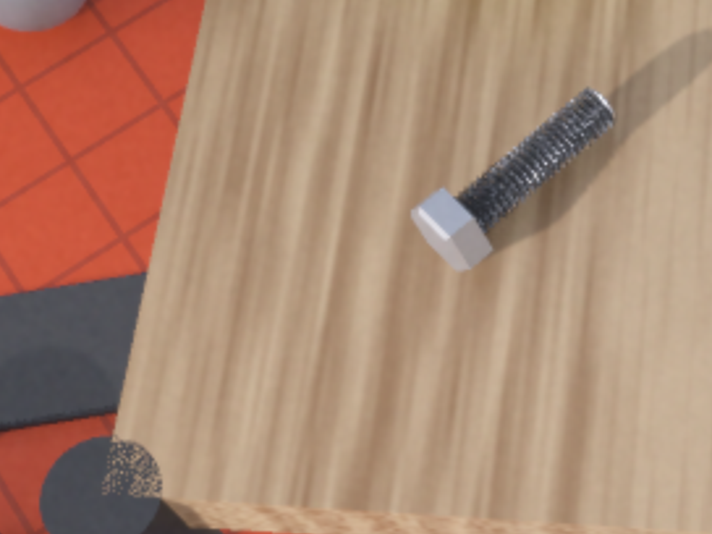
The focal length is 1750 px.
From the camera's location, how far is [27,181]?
0.958 meters

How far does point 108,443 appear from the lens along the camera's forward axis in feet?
0.915

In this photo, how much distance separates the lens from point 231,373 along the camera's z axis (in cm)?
28.0

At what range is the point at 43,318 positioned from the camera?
35.90 inches

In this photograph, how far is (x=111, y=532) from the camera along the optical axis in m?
0.272

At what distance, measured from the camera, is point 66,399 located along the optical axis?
89.0 cm

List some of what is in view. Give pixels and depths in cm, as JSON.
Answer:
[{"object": "phone", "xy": [19, 359], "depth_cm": 90.4}]
